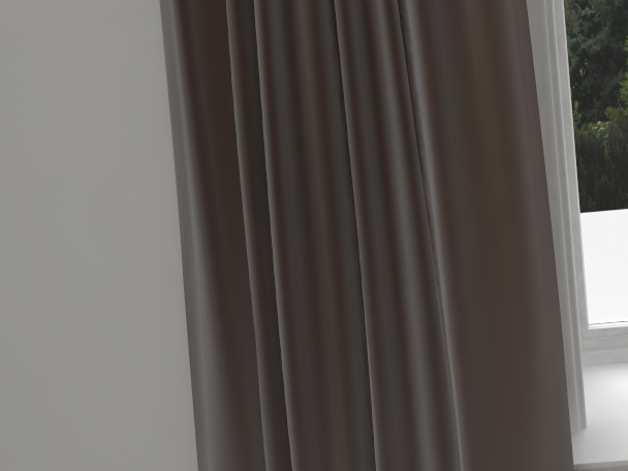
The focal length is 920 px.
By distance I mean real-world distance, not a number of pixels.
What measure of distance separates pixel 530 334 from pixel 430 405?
0.16m

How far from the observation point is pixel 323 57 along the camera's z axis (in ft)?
3.81

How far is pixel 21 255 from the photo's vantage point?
1.39 metres

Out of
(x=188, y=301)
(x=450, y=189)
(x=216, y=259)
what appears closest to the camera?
(x=450, y=189)

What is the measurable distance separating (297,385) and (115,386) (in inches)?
13.4

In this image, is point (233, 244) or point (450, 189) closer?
point (450, 189)

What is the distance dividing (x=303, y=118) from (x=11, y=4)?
0.48 metres

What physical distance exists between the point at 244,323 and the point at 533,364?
15.3 inches

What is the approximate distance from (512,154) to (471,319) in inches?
8.6

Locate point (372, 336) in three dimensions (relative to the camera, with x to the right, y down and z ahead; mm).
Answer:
(76, 131, 1198)

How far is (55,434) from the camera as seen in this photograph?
56.6 inches

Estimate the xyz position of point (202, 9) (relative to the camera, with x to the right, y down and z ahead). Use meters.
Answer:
(-0.14, -0.29, 1.19)

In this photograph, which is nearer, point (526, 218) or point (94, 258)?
point (526, 218)

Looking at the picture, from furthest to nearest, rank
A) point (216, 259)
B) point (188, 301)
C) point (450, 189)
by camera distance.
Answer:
point (188, 301) → point (216, 259) → point (450, 189)

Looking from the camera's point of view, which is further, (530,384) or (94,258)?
(94,258)

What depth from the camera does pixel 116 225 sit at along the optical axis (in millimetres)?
1368

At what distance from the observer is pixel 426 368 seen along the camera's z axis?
1.19 m

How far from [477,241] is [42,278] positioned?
25.8 inches

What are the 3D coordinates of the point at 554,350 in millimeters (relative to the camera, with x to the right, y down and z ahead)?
(316, 152, 1197)

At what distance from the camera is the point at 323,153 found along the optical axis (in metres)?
1.18

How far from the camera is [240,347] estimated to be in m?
1.26

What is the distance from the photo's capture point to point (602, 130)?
160cm

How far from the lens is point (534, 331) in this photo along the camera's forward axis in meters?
1.18
